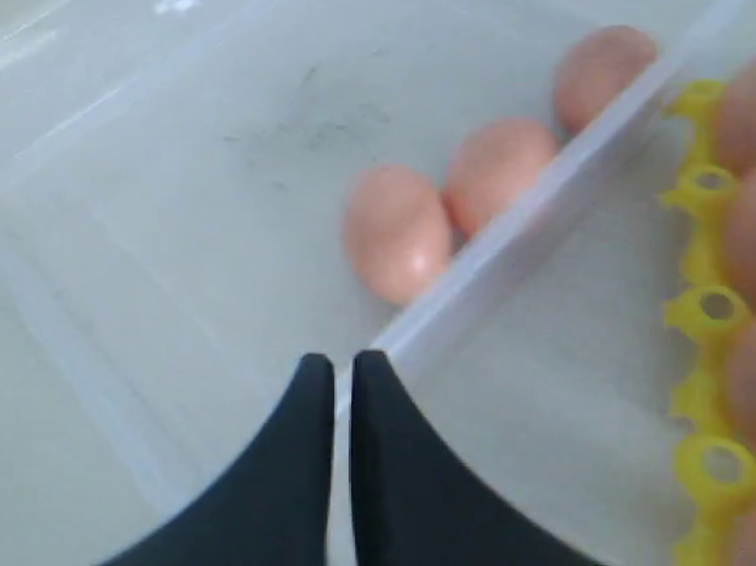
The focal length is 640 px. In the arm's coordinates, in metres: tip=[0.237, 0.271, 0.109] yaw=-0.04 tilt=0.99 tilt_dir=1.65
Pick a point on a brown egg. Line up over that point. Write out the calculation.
Brown egg: pixel (605, 63)
Where the gripper would land: (399, 524)
Error right in the image ≈ 0.095 m
Error up in the image ≈ 0.166 m
Image right, in the arm's axes = (cos(yaw), sin(yaw)) = (cos(-0.04), sin(-0.04)) = (0.999, -0.040)
Image up, in the arm's axes = (-sin(yaw), cos(yaw)) = (0.040, 0.999)
Move = error right * image right + error up * image up = 0.095 * (0.999, -0.040) + 0.166 * (0.040, 0.999) = (0.102, 0.162) m
Target = tip + move = (0.237, 0.271) + (0.102, 0.162) = (0.339, 0.433) m
Length of the move = sqrt(0.102^2 + 0.162^2) = 0.191 m
Already lined up (within 0.02 m)? 0.191 >= 0.02, so no
